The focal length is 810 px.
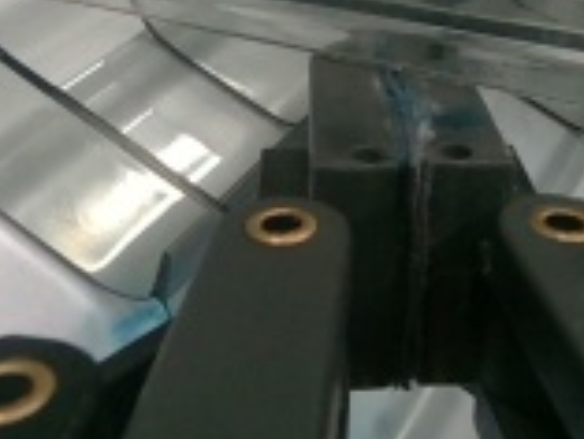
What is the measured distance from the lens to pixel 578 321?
2.53 inches

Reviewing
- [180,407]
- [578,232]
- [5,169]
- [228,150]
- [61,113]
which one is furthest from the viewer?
[228,150]

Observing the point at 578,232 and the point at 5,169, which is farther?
the point at 5,169

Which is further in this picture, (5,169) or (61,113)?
(5,169)

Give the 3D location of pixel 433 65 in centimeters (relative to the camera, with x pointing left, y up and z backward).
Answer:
(-1.8, 2.0, -10.2)

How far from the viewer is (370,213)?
8.6cm

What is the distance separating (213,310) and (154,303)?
0.090 m

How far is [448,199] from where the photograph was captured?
85 millimetres

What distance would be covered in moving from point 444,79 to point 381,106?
0.035 ft

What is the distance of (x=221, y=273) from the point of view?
0.072m

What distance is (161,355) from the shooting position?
6.3cm

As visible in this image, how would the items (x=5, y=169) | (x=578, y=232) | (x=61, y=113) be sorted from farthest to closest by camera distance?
(x=5, y=169) > (x=61, y=113) > (x=578, y=232)

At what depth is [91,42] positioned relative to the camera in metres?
0.193

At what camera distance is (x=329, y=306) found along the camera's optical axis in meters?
0.068

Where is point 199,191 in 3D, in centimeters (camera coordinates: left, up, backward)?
(1.4, 0.4, -12.0)

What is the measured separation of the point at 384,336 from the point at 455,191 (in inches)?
0.69

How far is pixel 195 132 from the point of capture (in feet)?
0.604

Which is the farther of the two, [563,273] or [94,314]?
[94,314]

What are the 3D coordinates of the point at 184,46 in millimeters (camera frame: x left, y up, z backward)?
(27, 43, -200)

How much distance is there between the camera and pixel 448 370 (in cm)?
8.9

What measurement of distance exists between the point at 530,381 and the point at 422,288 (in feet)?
0.051

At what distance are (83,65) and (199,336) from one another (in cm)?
13.7
